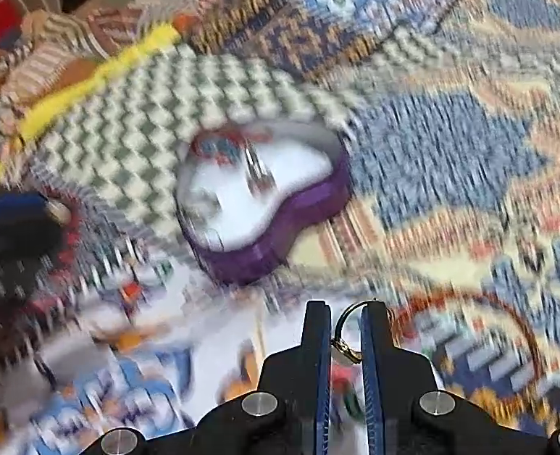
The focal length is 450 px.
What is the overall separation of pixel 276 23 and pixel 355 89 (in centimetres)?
16.4

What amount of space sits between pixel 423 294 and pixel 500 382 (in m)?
0.05

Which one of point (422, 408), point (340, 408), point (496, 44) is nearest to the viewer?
point (422, 408)

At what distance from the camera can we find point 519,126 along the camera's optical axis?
260mm

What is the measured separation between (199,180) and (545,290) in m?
0.20

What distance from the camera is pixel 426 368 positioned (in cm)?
8.9

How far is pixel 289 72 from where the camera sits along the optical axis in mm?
380

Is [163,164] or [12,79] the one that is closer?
[163,164]

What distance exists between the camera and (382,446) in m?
0.07

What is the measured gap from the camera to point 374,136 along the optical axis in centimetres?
27.4

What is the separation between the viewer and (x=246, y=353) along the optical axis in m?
0.18

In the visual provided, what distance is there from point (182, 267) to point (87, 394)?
9.8cm

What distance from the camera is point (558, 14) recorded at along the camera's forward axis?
0.47 metres

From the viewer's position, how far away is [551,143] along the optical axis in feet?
0.77

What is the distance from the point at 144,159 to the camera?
0.31m

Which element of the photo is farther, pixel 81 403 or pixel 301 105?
pixel 301 105

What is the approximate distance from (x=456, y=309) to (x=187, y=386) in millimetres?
113

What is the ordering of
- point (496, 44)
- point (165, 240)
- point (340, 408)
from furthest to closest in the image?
point (496, 44) → point (165, 240) → point (340, 408)

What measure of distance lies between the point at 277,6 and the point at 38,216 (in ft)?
1.24

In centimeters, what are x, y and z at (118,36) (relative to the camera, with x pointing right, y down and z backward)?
(-37.0, -41.5, -88.8)

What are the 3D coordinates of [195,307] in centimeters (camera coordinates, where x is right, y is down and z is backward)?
(-4.5, 4.2, -23.2)

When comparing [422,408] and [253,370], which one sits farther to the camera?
[253,370]

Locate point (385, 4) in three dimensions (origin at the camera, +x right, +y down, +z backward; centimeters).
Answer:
(11.3, -25.0, -44.8)
